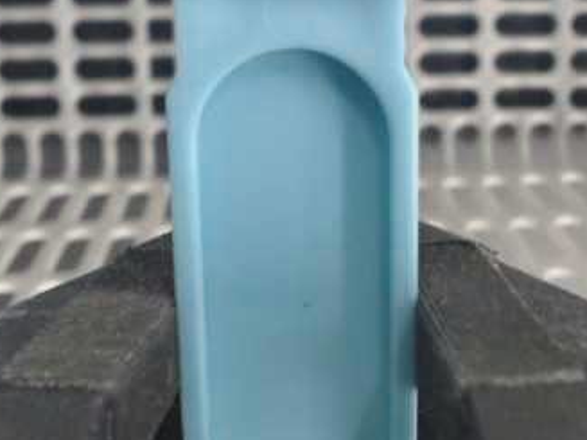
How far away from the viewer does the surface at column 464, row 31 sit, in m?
It's 0.442 m away.

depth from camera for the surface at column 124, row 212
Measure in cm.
Somewhere near 40.7 cm.

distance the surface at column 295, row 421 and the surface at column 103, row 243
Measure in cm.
Roughly 26.2 cm in a straight line.

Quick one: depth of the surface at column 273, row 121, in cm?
Approximately 12.1 cm.

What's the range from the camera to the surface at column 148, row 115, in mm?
Close to 440 mm.

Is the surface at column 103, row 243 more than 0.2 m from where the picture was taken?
Yep.

